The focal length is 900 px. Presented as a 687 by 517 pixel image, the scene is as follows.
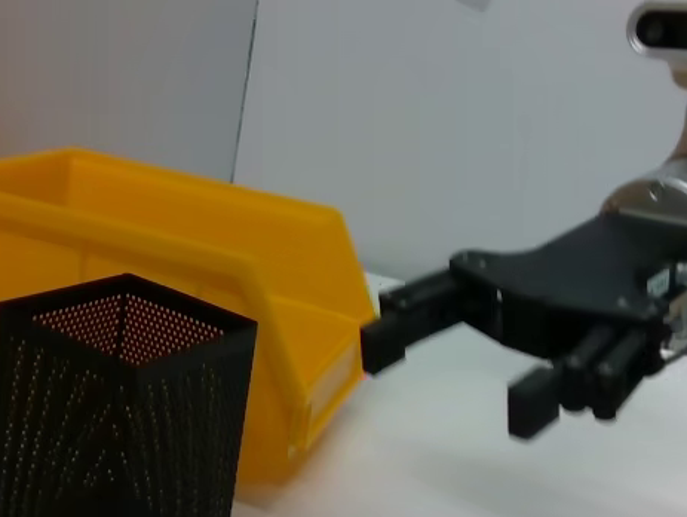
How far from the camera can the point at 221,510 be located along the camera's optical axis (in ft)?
1.202

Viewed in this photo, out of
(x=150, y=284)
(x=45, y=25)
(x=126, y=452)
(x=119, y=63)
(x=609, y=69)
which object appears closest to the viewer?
(x=126, y=452)

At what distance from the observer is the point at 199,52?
0.759 metres

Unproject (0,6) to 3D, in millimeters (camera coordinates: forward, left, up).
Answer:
(516, 197, 145)

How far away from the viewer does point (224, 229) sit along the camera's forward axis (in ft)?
1.764

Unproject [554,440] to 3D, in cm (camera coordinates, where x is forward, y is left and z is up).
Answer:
(56.7, -13.0, -11.2)

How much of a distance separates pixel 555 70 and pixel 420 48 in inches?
4.69

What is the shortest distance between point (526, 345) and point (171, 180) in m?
0.280

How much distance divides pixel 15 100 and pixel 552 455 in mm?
388

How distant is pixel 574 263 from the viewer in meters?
0.349

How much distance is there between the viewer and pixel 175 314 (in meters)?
0.373

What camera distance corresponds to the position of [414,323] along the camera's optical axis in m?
0.345

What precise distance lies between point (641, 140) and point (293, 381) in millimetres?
503

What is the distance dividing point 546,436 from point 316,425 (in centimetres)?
18.6

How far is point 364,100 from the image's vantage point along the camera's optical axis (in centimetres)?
84.1

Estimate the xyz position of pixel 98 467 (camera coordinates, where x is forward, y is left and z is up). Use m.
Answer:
(0.308, 0.084, -0.072)

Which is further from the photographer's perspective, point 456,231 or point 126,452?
point 456,231

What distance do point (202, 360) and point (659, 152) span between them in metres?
0.588

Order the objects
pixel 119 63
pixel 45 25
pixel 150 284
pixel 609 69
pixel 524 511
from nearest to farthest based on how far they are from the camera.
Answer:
1. pixel 150 284
2. pixel 524 511
3. pixel 45 25
4. pixel 119 63
5. pixel 609 69

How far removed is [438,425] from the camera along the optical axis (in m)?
0.555

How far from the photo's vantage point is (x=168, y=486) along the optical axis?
12.94 inches

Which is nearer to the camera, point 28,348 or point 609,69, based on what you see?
point 28,348

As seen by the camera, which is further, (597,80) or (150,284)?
(597,80)
